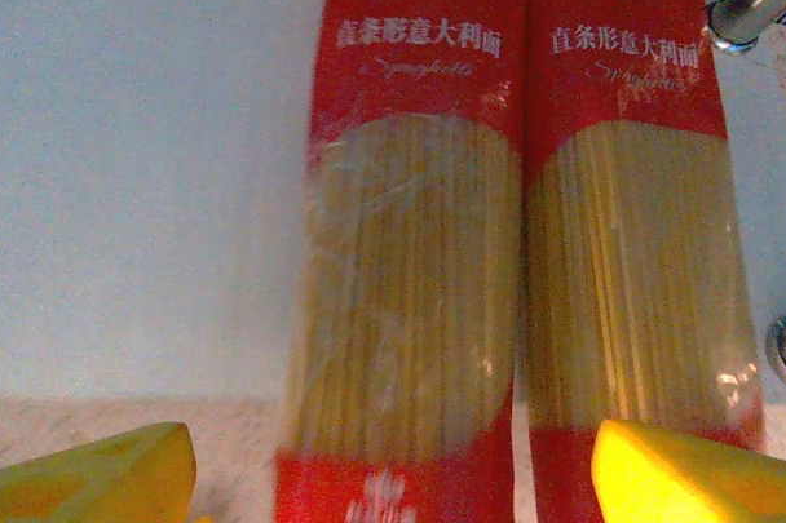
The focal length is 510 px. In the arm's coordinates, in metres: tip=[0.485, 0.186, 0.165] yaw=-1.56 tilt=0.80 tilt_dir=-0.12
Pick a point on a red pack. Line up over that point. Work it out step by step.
Red pack: pixel (393, 461)
Going straight down, the gripper lands at: (367, 442)
Error right in the picture ≈ 0.007 m
Error up in the picture ≈ -0.006 m
Picture right, in the arm's axes = (cos(yaw), sin(yaw)) = (cos(-1.56), sin(-1.56)) = (0.011, -1.000)
Picture up, in the arm's axes = (-sin(yaw), cos(yaw)) = (1.000, 0.011)
Move = error right × picture right + error up × picture up = 0.007 × (0.011, -1.000) + (-0.006) × (1.000, 0.011) = (-0.006, -0.007) m
Target = tip + move = (0.485, 0.186) + (-0.006, -0.007) = (0.479, 0.179) m
Length of the move = √((-0.006)² + (-0.007)²) = 0.009 m
Lined up before moving (within 0.02 m)? 0.009 < 0.02, so yes
